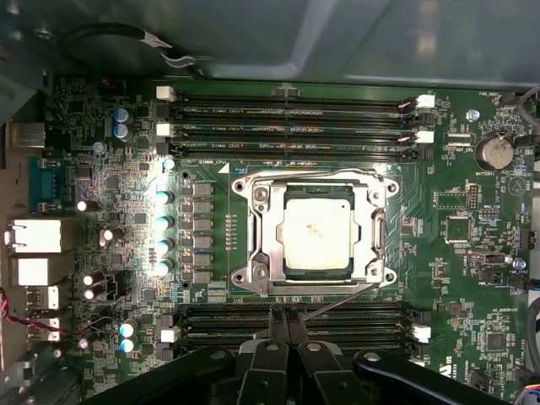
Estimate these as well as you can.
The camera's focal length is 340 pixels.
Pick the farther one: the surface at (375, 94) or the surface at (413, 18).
That's the surface at (375, 94).
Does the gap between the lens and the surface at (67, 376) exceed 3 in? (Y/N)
Y
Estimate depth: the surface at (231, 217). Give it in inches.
Close to 8.1 in.
